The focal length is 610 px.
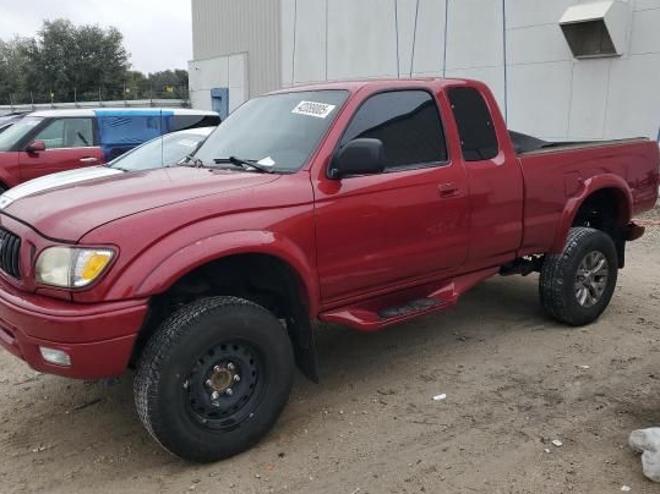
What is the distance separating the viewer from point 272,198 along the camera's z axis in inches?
127

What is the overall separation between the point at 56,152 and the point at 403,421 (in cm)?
782

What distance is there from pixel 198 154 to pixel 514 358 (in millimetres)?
2674

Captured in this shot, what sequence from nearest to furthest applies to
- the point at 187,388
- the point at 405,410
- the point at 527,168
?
the point at 187,388 < the point at 405,410 < the point at 527,168

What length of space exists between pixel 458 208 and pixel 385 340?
134cm

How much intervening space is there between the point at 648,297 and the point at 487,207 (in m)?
2.65

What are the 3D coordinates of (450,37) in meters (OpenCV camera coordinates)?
(2.66, -4.65, 13.53)

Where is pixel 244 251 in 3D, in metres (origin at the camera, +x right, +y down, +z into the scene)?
(-0.43, 0.02, 3.05)

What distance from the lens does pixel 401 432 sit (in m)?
3.42

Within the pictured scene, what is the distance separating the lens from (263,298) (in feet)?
11.9

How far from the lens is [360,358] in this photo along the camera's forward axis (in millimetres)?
4462

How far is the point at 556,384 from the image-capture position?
400 cm

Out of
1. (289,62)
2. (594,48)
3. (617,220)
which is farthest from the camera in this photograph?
(289,62)

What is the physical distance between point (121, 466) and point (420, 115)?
109 inches

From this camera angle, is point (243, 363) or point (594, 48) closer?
point (243, 363)

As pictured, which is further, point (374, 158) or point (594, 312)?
point (594, 312)

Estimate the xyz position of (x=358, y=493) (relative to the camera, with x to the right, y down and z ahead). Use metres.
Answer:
(0.13, 1.16, 2.89)

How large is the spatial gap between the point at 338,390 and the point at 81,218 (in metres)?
1.96

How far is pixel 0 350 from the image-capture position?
4.61 meters

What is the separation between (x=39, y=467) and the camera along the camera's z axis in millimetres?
3156

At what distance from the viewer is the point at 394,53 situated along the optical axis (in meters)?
15.1

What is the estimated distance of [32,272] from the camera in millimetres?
2873

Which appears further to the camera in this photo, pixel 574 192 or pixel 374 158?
pixel 574 192
